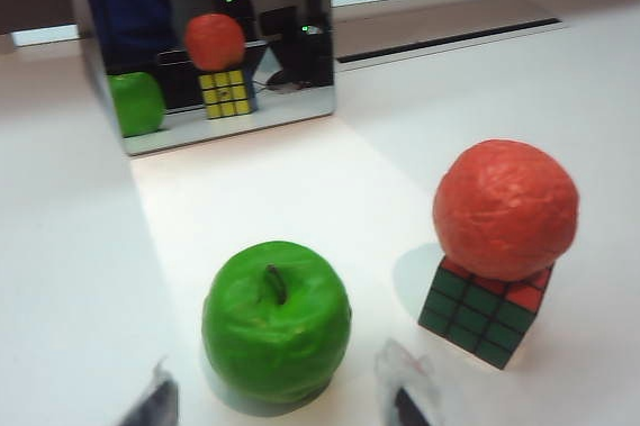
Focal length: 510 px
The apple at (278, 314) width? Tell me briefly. Looks like 7 centimetres.
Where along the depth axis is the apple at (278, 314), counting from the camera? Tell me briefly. Roughly 25 centimetres.
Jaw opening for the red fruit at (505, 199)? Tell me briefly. It measures about 7 centimetres.
